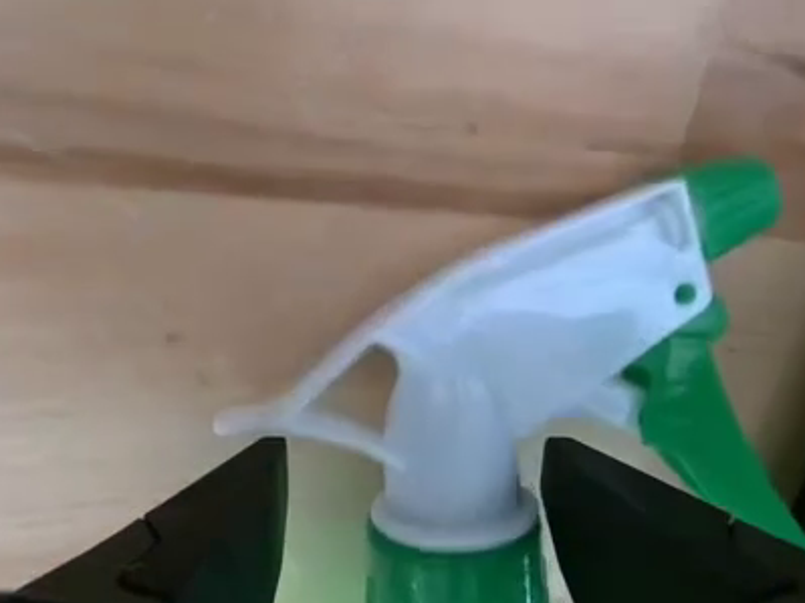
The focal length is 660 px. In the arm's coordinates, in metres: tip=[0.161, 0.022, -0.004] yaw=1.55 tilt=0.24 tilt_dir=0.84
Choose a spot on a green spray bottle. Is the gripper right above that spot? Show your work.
Green spray bottle: at (461, 593)
Where the gripper would land: (420, 473)
Error right in the image: about 0.002 m
Error up in the image: about -0.007 m
Image right, in the arm's axes = (cos(yaw), sin(yaw)) = (cos(1.55), sin(1.55)) = (0.021, 1.000)
Image up, in the arm's axes = (-sin(yaw), cos(yaw)) = (-1.000, 0.021)
Move = error right * image right + error up * image up = 0.002 * (0.021, 1.000) + (-0.007) * (-1.000, 0.021) = (0.007, 0.002) m
Goal = tip + move = (0.161, 0.022) + (0.007, 0.002) = (0.168, 0.024) m
Distance to move = sqrt(0.007^2 + 0.002^2) = 0.007 m
Lined up (within 0.02 m)? 0.007 < 0.02, so yes
